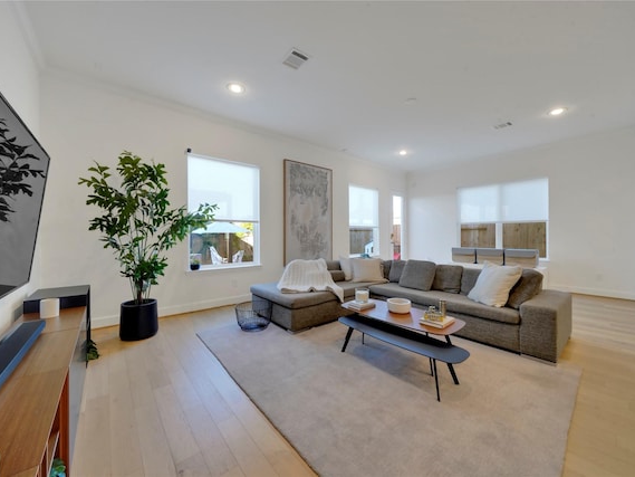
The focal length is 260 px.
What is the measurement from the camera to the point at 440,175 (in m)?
6.61

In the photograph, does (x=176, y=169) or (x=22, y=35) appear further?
(x=176, y=169)

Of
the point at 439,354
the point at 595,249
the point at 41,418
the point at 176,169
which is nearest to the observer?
the point at 41,418

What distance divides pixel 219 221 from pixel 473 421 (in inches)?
147

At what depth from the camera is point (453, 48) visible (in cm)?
246

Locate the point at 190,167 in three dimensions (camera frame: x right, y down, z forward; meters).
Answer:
(-1.82, -1.03, 3.79)

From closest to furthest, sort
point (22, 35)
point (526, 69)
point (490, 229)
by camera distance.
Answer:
point (22, 35)
point (526, 69)
point (490, 229)

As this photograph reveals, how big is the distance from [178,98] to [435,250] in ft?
20.3

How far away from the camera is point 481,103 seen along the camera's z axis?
3.47 m

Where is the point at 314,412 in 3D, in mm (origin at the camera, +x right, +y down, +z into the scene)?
(-20, 1116, 1701)

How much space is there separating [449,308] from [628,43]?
115 inches

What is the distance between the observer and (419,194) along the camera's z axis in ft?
23.0

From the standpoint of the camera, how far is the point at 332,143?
5099 millimetres

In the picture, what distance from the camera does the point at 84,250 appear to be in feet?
9.89

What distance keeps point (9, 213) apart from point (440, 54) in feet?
11.2

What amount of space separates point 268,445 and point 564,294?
3.12 metres

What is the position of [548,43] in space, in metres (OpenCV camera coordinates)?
(2.07, -1.75, 2.37)

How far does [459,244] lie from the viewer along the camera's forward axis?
630 centimetres

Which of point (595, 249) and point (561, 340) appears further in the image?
point (595, 249)

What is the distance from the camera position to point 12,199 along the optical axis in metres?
1.39

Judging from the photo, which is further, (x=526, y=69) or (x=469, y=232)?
(x=469, y=232)

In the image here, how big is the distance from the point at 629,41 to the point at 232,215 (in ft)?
15.5

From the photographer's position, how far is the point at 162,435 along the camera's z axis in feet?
5.06
